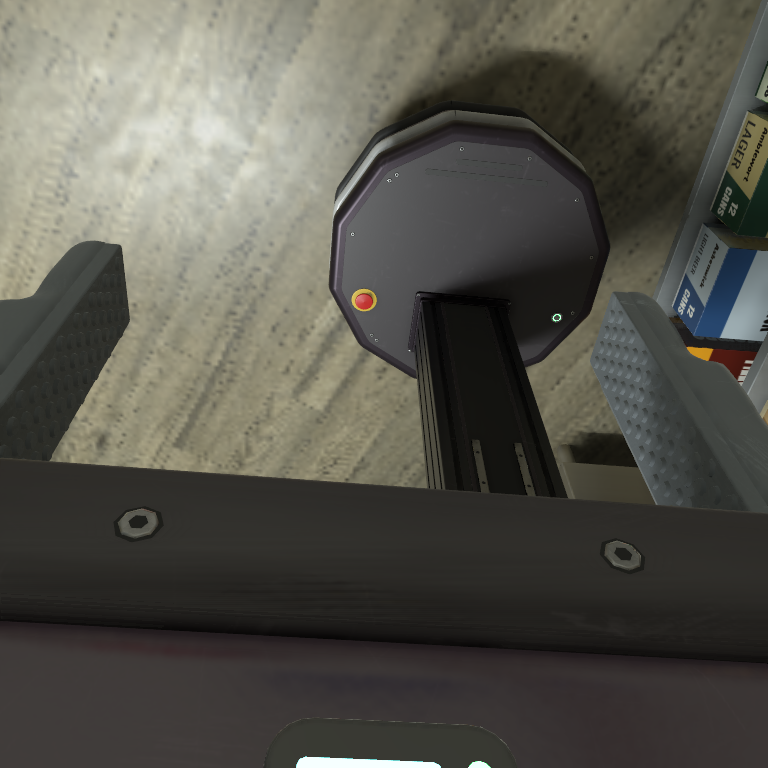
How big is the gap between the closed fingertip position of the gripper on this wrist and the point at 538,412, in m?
0.908

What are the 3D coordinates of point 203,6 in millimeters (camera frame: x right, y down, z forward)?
(-328, -686, 1261)

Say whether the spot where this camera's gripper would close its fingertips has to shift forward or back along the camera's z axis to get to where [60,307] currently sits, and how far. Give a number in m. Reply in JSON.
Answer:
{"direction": "back", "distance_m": 0.035}

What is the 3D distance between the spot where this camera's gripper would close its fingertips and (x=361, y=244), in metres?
1.112

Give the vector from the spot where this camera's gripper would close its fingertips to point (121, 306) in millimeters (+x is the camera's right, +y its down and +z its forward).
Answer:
(-56, 1, -6)

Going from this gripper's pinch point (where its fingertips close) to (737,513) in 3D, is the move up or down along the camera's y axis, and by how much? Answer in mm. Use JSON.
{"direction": "down", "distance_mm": 34}

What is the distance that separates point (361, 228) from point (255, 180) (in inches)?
13.52

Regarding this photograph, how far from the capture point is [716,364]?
136mm

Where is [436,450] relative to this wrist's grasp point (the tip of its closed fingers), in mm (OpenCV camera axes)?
(77, 112, 811)

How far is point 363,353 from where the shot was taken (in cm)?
168.9

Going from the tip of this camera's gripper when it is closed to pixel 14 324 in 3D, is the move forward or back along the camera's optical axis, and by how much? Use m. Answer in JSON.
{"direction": "back", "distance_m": 0.043}

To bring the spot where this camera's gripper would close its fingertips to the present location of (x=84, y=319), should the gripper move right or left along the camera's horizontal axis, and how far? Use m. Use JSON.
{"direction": "left", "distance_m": 0.054}

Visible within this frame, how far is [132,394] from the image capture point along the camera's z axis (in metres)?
1.749

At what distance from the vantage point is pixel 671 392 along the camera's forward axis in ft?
0.423

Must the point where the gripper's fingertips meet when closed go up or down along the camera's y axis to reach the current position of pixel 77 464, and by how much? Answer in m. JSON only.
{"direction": "down", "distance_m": 0.027}

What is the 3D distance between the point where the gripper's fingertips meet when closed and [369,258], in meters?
1.123

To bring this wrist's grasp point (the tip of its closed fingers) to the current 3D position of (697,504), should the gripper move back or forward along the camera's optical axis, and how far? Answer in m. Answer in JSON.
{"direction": "back", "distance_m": 0.046}

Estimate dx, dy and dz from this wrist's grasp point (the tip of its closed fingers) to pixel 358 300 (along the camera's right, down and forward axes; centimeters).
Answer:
(-4.4, -13.8, 114.0)

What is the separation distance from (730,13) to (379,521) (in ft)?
5.026

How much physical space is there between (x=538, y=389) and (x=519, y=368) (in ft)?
2.116
